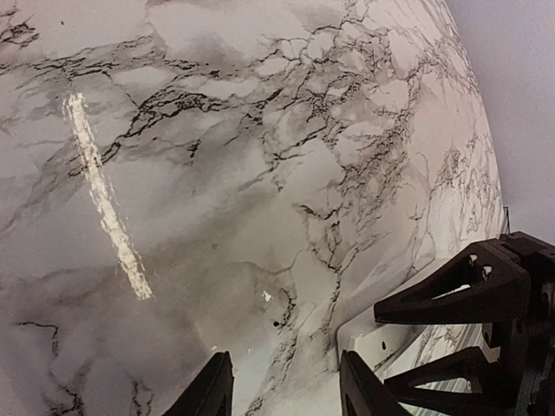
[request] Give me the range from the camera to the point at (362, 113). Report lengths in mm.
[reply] About 181 millimetres.
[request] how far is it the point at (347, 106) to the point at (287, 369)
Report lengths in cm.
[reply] Best guess: 15.4 centimetres.
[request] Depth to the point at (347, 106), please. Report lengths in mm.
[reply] Approximately 171 millimetres.
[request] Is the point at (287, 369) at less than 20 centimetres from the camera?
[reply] Yes.
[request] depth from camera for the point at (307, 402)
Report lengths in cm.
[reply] 13.8 centimetres from the camera.
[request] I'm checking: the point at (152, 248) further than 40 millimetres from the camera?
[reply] Yes.
